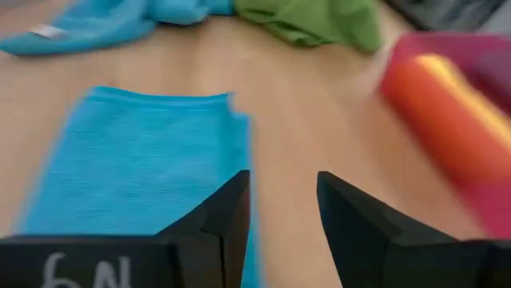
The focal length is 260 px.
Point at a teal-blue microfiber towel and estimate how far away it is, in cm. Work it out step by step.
Pixel: (149, 150)
Edges: (48, 160), (249, 161)
Span in pixels = √((249 - 48)² + (161 - 160)²) = 201 px
True span ≈ 16.5 cm
Depth = focal length × true span / span in pixels = 260 × 16.5 / 201 = 21.3 cm
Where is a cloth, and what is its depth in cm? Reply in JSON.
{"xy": [316, 22], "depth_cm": 36.1}
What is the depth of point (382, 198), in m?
0.232
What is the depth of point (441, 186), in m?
0.251
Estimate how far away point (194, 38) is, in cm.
34.3
